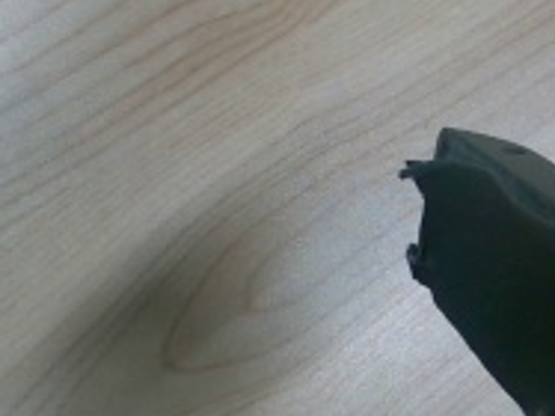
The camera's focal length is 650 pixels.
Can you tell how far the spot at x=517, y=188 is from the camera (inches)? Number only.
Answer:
4
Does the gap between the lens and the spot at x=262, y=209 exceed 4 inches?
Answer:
Yes.
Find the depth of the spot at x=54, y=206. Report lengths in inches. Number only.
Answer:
5
